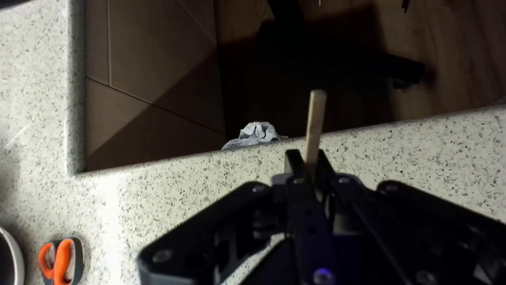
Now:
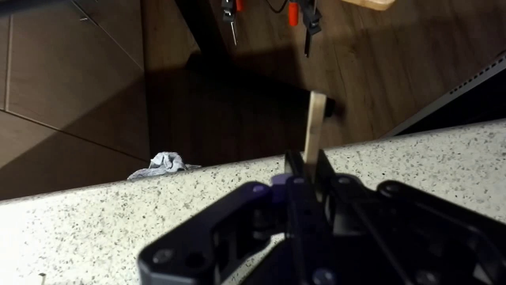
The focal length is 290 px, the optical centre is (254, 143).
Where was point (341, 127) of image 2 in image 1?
[430, 94]
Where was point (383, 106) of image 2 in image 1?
[485, 68]
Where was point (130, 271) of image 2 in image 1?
on the gripper
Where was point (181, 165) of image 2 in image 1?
[275, 135]
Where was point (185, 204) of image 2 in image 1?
hidden
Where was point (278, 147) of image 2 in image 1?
[354, 120]
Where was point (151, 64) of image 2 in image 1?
[223, 36]
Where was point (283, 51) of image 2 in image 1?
[361, 11]
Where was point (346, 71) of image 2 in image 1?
[439, 30]
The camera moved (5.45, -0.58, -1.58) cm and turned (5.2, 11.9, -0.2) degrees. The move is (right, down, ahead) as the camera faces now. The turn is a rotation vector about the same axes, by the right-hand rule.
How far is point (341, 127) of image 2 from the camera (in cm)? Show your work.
In image 1: (430, 94)
Lens distortion: small
Without the rotation = (430, 94) rotated by (-5.2, -11.9, 0.2) degrees = (355, 125)
Parallax in x = 355 - 341 = 14 px
Pixels from centre = 355 - 254 = 101 px
Depth = (focal length · move right - pixels from centre · move ahead) / parallax = (290 · 5.45 - 101 · (-1.58)) / 14 = (1580.5 - (-159.58)) / 14 = 1740.08 / 14 = 124.3 cm
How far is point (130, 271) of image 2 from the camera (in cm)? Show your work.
In image 1: it moves with the camera, so can't triangulate
Estimated depth ≈ 7.7 cm
